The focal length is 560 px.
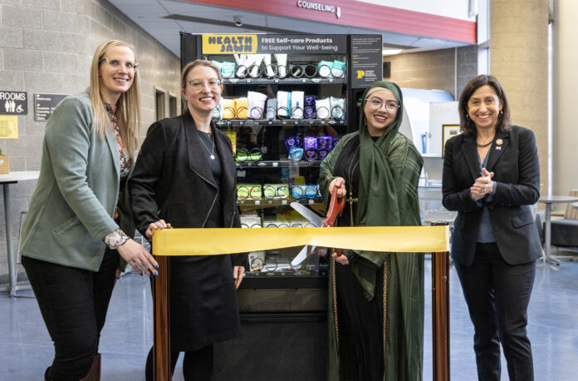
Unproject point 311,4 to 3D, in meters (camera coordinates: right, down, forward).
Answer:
(0.35, -2.91, 8.84)

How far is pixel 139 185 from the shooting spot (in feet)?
7.57

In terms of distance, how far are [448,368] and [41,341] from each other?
325 centimetres

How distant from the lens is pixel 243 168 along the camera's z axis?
12.3ft

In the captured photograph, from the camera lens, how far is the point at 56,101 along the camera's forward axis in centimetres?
613

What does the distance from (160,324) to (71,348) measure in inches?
15.1

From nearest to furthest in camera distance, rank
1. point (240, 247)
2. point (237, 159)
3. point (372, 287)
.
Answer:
point (240, 247), point (372, 287), point (237, 159)

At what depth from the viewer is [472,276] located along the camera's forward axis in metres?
2.69

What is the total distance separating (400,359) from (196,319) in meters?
0.99

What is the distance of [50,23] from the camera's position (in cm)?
603

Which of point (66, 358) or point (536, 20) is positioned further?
point (536, 20)

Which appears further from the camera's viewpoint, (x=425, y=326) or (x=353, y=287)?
(x=425, y=326)

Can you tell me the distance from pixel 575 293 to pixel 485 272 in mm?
3590

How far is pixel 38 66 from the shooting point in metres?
6.02

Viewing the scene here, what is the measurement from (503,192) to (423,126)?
31.2 ft

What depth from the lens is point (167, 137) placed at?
235 centimetres

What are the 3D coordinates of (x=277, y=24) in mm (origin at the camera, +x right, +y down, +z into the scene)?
(-187, -2760, 9391)

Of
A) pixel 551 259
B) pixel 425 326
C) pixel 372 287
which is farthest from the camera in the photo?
pixel 551 259

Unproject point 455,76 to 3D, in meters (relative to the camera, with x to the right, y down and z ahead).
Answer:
(3.66, -2.49, 12.38)

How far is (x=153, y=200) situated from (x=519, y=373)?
1.80 metres

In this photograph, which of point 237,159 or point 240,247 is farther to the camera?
point 237,159

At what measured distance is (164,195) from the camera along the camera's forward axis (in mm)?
2375

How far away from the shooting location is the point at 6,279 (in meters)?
6.07
